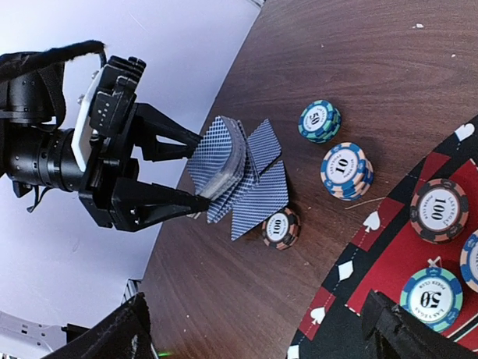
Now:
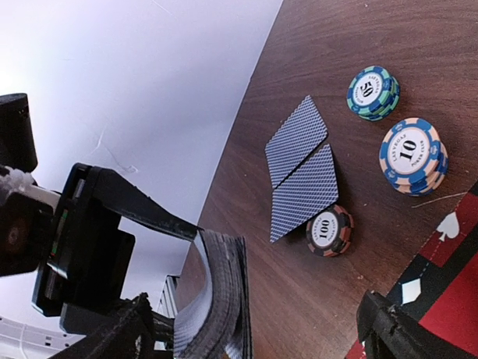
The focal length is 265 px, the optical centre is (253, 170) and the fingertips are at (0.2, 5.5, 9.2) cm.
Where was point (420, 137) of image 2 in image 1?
[351, 157]
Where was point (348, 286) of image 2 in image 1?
[297, 271]
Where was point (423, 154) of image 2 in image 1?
[353, 169]
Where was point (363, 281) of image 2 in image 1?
[309, 266]
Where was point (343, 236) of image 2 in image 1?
[292, 231]
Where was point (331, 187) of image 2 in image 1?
[283, 194]
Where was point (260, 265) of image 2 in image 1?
[222, 261]
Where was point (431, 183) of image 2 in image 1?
[359, 190]
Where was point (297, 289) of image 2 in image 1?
[255, 278]
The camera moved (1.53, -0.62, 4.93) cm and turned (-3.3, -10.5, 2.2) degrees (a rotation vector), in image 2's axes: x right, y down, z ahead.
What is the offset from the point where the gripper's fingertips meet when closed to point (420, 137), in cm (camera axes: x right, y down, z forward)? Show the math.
Same point in image 1: (351, 157)
Lens distortion: too large to triangulate
Depth ≈ 12.5 cm
Right of the camera ≈ 9.2 cm
Down from the camera ≈ -1.8 cm
From the fingertips = (right, down, depth) - fingertips = (9.2, -1.8, 12.5) - (0.2, 5.5, 9.2) = (9.0, -7.3, 3.3) cm
Between the fingers? no
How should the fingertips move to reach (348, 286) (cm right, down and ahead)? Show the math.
Same point in image 1: (297, 271)
Lens distortion: too large to triangulate
Depth ≈ 16.0 cm
Right of the camera ≈ 6.5 cm
Down from the camera ≈ 7.8 cm
From the fingertips = (right, down, depth) - fingertips = (6.5, 7.8, 16.0) - (0.2, 5.5, 9.2) = (6.3, 2.3, 6.8) cm
Between the fingers? no
